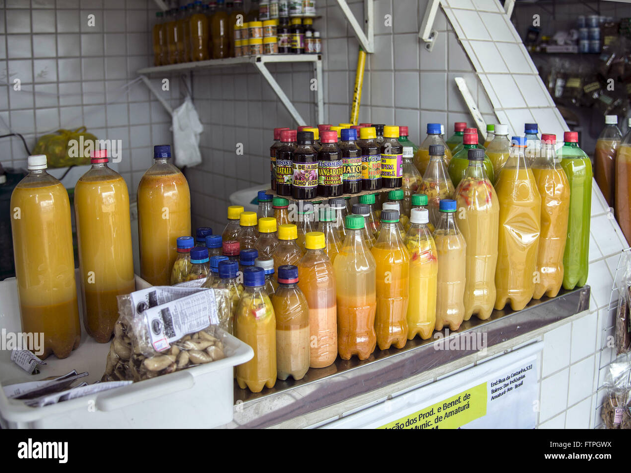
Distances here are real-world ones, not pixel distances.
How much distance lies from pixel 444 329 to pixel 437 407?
0.21 m

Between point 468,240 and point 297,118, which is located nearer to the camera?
point 468,240

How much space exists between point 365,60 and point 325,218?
49.0 inches

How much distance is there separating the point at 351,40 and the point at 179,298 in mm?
1703

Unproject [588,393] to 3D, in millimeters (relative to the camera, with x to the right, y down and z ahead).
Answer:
(1002, 575, 2097)

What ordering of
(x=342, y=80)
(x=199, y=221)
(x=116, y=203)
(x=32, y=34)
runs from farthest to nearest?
(x=199, y=221), (x=32, y=34), (x=342, y=80), (x=116, y=203)

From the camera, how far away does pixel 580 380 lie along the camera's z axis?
6.77ft

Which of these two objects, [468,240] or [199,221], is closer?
[468,240]

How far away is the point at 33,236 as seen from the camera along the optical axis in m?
1.28

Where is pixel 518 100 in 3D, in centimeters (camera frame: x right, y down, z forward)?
(72, -49, 204)

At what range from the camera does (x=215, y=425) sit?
1106mm

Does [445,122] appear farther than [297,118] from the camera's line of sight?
No

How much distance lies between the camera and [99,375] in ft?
4.21

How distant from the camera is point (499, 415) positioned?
1.74m

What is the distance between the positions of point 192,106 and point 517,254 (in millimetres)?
2600

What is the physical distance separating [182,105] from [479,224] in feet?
8.40

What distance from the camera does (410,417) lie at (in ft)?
4.94

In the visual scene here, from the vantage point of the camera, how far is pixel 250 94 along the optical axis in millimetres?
3158

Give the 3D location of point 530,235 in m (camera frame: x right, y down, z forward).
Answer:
(0.61, 0.00, 1.62)

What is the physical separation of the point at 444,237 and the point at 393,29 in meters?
1.11

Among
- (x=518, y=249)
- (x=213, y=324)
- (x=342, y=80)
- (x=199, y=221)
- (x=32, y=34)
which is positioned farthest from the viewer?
(x=199, y=221)

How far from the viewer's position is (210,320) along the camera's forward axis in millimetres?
1127

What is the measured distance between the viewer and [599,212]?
2027mm
